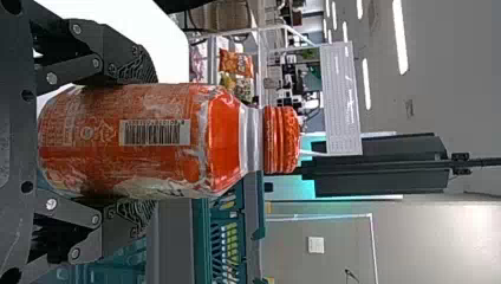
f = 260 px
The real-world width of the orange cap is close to 1.9 cm.
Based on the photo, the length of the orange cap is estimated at 3.7 cm.
